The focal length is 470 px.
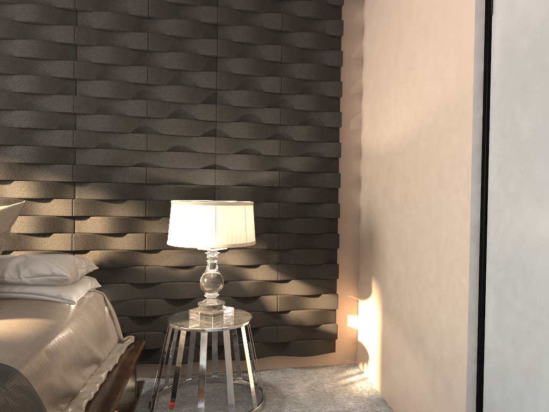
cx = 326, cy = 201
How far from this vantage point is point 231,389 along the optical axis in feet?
7.71

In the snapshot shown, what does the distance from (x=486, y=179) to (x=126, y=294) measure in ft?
7.12

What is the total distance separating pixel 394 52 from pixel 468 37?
831mm

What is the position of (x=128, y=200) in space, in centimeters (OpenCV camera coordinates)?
(-118, 0, 281)

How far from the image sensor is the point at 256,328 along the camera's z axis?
3008 mm

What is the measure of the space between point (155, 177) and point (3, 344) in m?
1.32

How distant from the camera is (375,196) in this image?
289 centimetres

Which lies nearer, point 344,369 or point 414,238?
point 414,238

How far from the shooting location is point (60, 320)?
208 cm

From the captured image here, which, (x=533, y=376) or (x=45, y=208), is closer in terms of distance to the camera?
(x=533, y=376)

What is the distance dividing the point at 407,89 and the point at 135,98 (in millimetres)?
1609

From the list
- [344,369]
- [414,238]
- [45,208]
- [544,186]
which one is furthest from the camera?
[344,369]

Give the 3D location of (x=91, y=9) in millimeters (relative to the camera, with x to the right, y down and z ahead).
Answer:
(-1364, -1115, 2741)

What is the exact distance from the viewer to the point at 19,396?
1.42 meters

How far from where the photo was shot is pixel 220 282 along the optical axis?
2.52m

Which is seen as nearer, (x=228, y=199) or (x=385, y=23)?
(x=385, y=23)

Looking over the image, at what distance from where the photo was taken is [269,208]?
3.00 meters

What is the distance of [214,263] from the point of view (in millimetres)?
2528

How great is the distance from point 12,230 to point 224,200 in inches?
47.0

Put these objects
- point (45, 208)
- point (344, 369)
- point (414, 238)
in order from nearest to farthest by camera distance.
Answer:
point (414, 238) → point (45, 208) → point (344, 369)

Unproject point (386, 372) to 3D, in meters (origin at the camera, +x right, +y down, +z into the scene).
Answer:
(0.34, 0.96, 2.65)

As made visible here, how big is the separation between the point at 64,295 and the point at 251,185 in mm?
1201

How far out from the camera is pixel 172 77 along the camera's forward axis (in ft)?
9.40
